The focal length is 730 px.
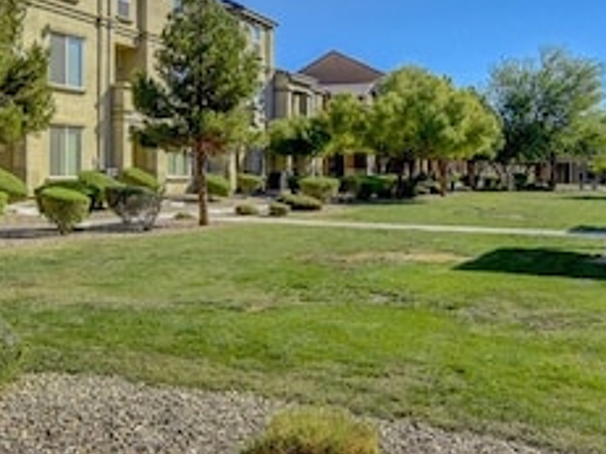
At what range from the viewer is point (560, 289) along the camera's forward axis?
11.3m

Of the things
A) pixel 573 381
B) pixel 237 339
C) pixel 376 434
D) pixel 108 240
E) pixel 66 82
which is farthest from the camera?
pixel 66 82

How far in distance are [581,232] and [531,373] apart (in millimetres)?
14965

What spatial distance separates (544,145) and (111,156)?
111ft

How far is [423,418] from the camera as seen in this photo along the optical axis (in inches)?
219

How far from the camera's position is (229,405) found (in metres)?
5.78

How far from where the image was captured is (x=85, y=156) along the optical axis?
27600mm

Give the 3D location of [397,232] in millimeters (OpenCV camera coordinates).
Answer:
(2518, 77, 20103)

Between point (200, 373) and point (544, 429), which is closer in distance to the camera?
point (544, 429)

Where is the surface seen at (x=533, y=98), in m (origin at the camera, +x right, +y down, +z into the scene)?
(16.43, -9.38, 52.69)

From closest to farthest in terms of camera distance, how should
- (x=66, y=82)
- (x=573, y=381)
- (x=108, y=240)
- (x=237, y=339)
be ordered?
(x=573, y=381) → (x=237, y=339) → (x=108, y=240) → (x=66, y=82)

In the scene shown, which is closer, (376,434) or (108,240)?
(376,434)

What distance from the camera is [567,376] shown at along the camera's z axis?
22.0ft

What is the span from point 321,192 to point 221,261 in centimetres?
1842

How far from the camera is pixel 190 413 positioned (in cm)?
556

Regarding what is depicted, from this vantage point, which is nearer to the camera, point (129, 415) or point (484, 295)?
point (129, 415)

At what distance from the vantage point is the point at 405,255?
1521 cm

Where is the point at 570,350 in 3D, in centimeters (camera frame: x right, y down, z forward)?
(268, 121, 766)

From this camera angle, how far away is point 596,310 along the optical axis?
9706 mm

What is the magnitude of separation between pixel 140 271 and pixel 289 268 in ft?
8.74

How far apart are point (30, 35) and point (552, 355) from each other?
73.2ft

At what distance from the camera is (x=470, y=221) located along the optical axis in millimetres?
23905

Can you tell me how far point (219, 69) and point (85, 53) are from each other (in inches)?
404
